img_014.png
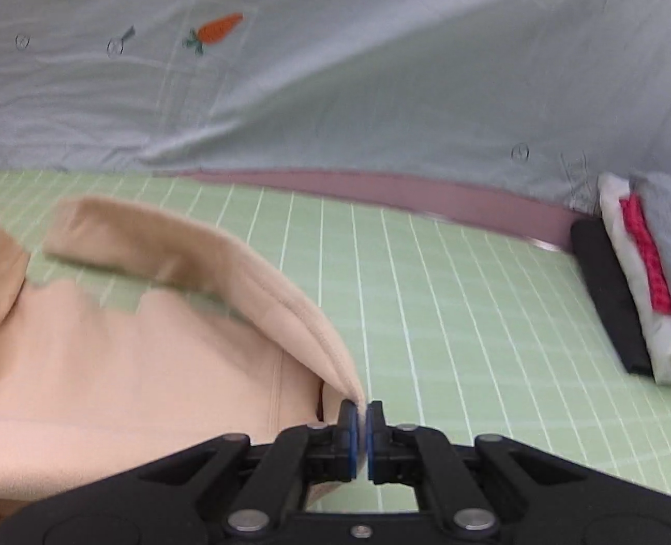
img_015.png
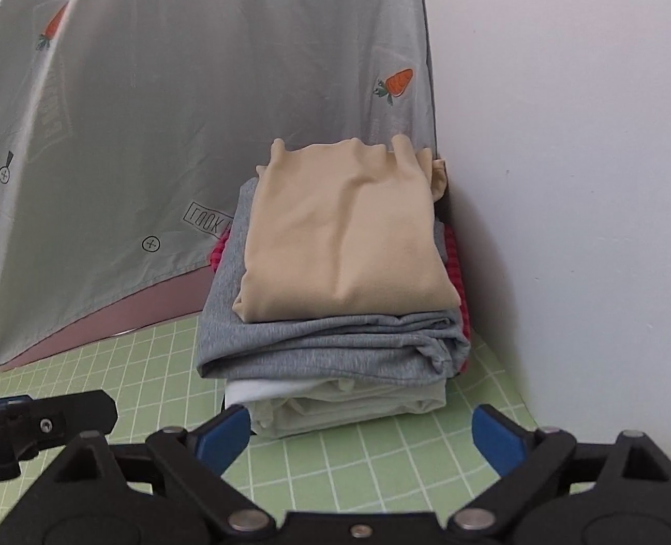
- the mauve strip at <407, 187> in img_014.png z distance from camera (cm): 50.1
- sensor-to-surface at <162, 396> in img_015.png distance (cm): 42.0
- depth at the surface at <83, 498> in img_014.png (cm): 5.0
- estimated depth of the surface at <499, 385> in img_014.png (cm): 29.5
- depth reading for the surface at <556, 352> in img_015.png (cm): 28.7
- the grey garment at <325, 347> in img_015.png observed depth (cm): 28.9
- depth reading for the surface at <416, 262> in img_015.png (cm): 28.9
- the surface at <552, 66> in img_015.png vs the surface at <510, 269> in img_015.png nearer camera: surface at <552, 66> in img_015.png
